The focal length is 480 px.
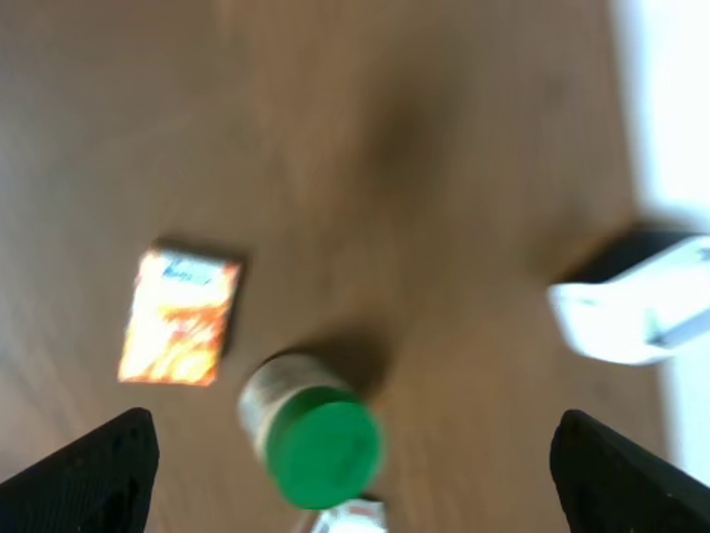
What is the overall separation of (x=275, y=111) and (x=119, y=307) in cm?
15.5

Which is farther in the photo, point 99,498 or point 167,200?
point 167,200

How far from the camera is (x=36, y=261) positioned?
0.264 metres

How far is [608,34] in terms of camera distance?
1.374ft

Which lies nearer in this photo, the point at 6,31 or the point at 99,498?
the point at 99,498

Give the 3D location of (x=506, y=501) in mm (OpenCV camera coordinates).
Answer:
(148, 229, 467)

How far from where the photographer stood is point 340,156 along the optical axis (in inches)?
13.04

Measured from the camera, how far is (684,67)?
0.392 meters

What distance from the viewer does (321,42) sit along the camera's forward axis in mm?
312

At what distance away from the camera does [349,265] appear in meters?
0.349

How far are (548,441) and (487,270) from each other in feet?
0.666

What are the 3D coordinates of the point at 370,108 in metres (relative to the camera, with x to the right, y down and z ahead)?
(0.011, -0.110, 0.335)

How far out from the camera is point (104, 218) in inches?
10.83

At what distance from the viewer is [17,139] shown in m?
0.251

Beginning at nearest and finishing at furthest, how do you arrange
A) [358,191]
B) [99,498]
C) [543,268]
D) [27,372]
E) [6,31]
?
1. [99,498]
2. [6,31]
3. [27,372]
4. [358,191]
5. [543,268]

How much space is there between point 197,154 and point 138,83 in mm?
50

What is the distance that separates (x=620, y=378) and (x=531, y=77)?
0.328 metres
